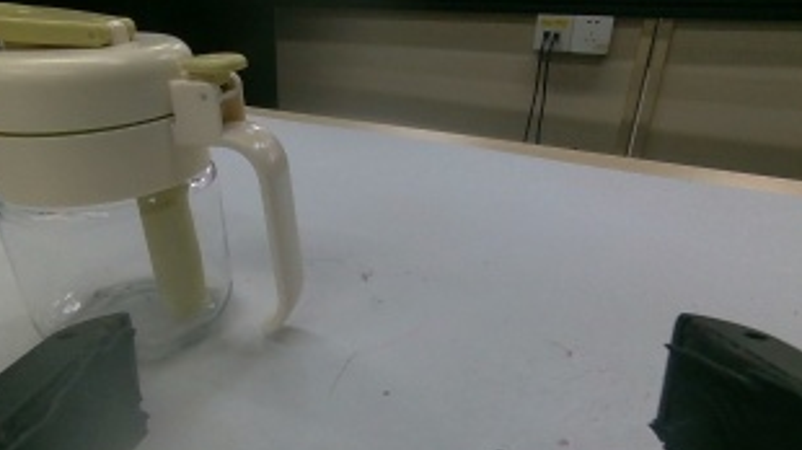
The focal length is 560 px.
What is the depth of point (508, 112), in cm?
151.0
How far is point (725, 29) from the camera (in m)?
1.22
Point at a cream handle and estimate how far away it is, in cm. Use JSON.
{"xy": [244, 138], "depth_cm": 19.4}
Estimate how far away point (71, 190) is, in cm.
18.3
